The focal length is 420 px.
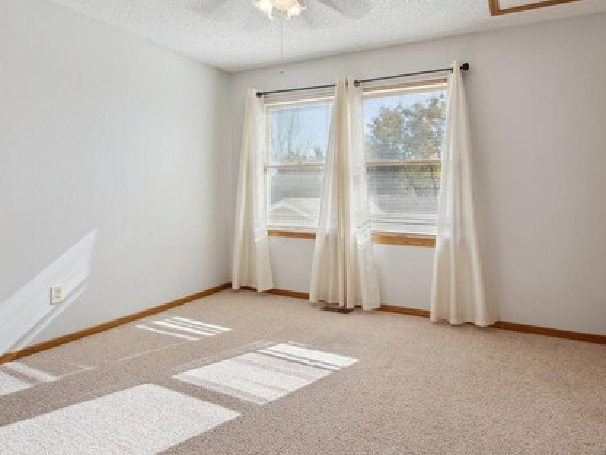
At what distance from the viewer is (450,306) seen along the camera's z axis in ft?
12.0

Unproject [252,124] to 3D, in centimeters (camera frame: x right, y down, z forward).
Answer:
(-55, -115, 461)

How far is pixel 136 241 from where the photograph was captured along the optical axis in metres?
3.87

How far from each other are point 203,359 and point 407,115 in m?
2.73

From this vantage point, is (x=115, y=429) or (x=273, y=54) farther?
(x=273, y=54)

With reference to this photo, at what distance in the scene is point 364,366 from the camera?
2.90m

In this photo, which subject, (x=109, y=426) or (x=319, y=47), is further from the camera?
(x=319, y=47)

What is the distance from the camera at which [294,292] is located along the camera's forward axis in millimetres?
4658

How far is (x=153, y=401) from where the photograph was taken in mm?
2451

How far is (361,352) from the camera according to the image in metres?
3.15

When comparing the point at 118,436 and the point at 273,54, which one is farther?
the point at 273,54

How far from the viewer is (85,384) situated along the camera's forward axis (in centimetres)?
266

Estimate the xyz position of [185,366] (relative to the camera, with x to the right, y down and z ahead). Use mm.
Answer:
(-781, 919, 2909)

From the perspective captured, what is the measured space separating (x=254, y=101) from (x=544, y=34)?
2818 mm

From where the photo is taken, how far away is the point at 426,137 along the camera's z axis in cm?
384

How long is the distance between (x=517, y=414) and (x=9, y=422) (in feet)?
8.59

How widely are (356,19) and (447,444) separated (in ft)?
9.58

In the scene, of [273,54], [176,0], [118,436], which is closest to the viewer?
[118,436]

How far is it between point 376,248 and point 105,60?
2.93 m

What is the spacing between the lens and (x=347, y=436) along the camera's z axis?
2107 mm

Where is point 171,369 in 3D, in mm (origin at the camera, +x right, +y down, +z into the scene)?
(-865, 925, 2869)

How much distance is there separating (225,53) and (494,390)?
12.0ft

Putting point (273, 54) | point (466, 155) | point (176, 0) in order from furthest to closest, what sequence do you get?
point (273, 54), point (466, 155), point (176, 0)
